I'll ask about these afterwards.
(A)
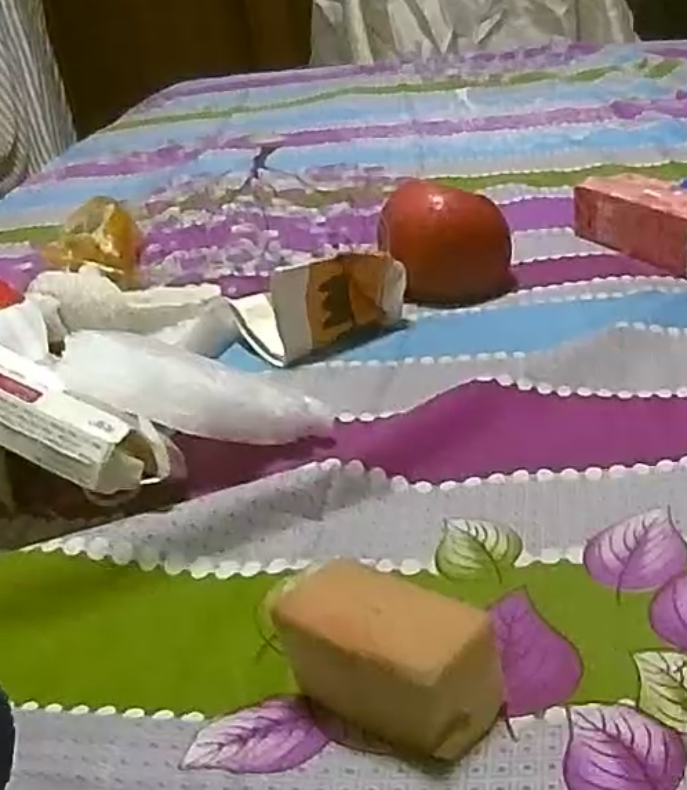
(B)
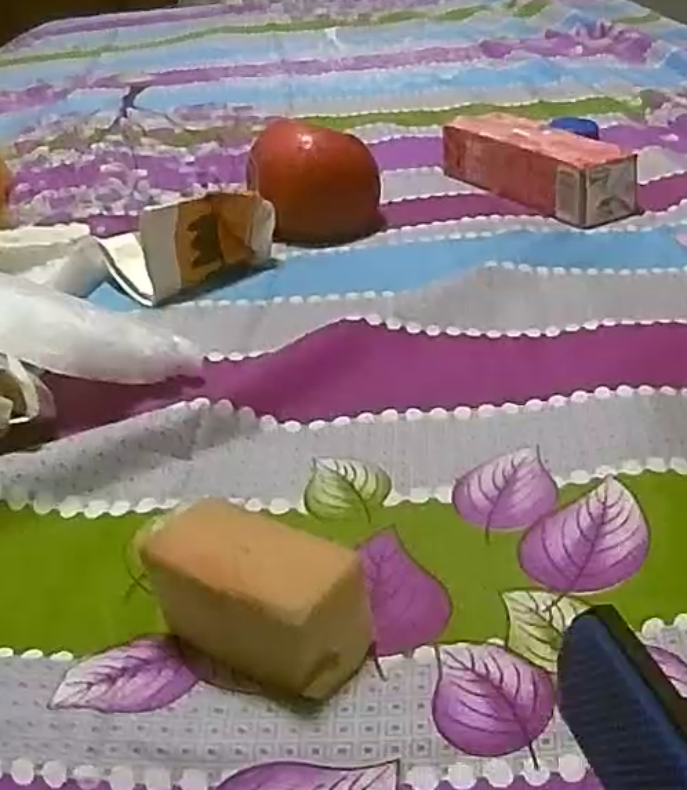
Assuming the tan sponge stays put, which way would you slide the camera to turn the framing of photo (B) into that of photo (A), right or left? left
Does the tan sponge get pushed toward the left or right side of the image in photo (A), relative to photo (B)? right
